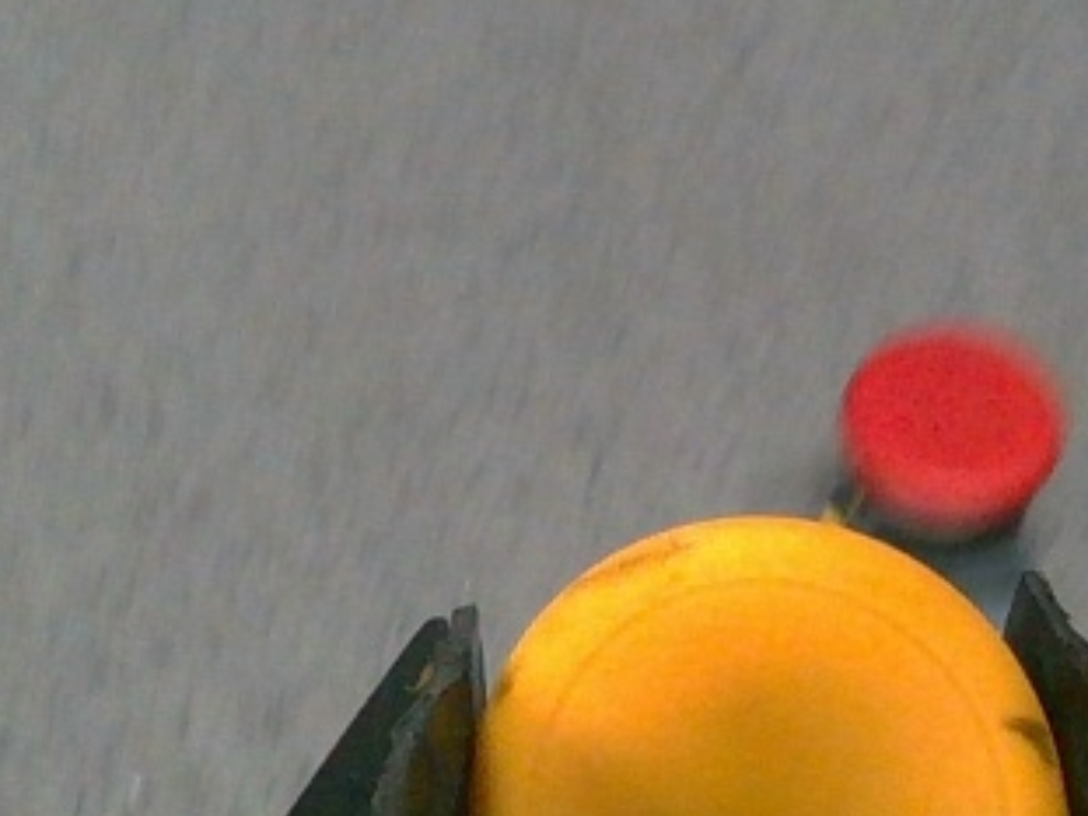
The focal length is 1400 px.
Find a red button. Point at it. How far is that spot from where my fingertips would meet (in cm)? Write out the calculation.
Where the fingertips would meet: pixel (712, 644), depth: about 10.2 cm
Red button: pixel (953, 418), depth: about 24.0 cm
Forward = object depth - fingertip depth = 24.0 - 10.2 = 13.8 cm
Right of the fingertips: about 5.3 cm
Down from the fingertips: about -1.0 cm
Straight-line distance = sqrt(forward^2 + right^2 + down^2) = sqrt(13.8^2 + 5.3^2 + (-1.0)^2) = 14.8 cm
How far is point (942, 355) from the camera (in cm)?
24.7
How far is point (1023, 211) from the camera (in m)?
0.369
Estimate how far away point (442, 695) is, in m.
0.085
